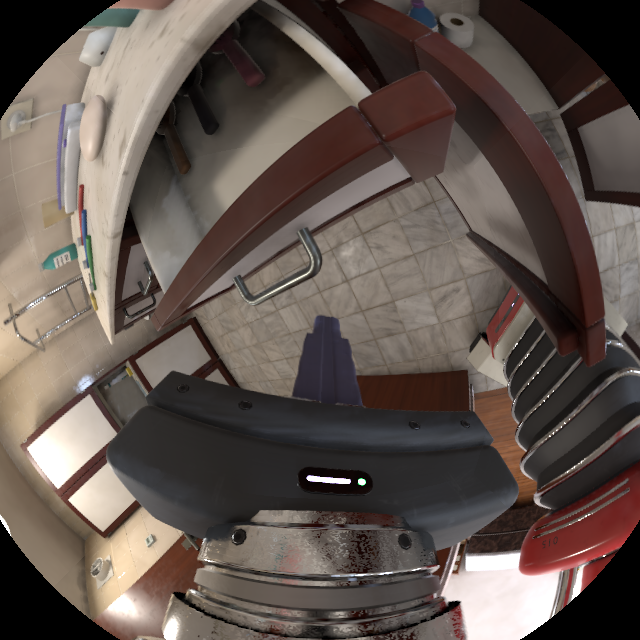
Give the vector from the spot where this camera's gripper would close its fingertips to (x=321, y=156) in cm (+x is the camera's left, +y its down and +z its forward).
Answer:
(0.4, -6.6, -14.1)

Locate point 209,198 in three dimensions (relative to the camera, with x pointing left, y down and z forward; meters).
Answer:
(0.150, -0.165, 0.253)

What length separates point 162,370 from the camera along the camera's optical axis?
4.428ft

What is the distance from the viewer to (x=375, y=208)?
0.751 metres

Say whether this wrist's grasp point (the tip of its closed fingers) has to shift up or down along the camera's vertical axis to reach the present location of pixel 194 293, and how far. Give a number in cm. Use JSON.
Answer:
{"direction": "up", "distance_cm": 2.8}

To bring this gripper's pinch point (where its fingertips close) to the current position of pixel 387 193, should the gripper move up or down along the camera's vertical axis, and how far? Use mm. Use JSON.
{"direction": "up", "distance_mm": 113}

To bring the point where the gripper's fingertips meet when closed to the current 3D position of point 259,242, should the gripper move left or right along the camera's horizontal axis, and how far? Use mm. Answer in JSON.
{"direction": "left", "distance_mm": 41}

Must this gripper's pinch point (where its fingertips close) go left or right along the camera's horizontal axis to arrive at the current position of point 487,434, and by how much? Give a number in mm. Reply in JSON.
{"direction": "right", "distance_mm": 60}

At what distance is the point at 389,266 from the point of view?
0.833m

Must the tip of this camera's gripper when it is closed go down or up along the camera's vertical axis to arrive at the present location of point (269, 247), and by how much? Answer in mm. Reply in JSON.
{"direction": "up", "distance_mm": 69}

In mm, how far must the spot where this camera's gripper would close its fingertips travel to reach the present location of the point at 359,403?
118

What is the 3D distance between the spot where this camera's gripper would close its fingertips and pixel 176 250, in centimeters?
22.5

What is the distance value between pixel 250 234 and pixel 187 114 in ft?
1.081

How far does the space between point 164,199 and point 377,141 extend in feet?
1.080

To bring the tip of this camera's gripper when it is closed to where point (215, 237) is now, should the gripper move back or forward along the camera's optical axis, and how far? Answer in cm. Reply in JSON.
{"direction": "back", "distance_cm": 9.9}

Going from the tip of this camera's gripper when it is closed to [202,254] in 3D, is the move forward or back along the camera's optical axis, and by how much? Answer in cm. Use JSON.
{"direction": "back", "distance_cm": 8.7}

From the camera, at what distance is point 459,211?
1.695 feet

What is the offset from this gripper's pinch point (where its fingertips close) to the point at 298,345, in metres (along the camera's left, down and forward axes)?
(0.126, 0.136, 1.062)

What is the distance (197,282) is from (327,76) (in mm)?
220

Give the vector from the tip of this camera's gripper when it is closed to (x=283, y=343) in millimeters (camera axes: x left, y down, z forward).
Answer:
(220, 131, 1116)
